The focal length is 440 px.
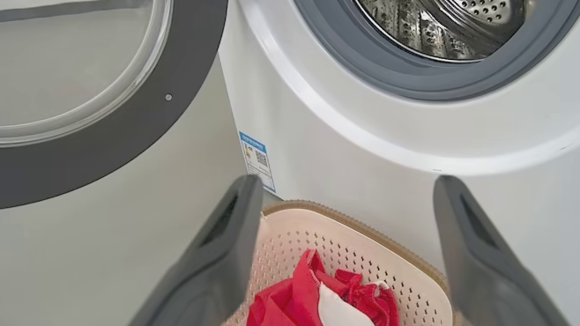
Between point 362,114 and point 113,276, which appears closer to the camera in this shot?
point 362,114

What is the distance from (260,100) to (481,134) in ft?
0.976

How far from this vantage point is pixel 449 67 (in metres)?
0.397

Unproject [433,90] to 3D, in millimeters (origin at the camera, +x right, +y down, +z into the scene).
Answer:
(135, -69, 398)

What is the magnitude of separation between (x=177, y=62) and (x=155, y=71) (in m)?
0.025

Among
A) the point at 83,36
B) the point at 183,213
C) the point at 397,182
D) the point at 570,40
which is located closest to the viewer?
the point at 570,40

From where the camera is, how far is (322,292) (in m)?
0.466

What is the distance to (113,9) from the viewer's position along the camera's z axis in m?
0.399

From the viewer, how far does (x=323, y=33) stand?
46.0 centimetres

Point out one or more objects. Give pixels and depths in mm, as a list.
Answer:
- basket (422,304): 457 mm

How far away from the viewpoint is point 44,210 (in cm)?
79.7

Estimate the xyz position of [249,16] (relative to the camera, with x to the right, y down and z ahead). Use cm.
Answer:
(-4.9, -17.2, 49.9)

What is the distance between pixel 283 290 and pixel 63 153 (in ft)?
0.853

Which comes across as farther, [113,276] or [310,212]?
[113,276]

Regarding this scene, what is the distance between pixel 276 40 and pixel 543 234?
34.9 cm

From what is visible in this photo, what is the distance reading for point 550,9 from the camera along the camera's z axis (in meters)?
0.281

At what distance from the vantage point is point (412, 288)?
464 mm

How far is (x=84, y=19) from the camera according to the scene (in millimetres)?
392
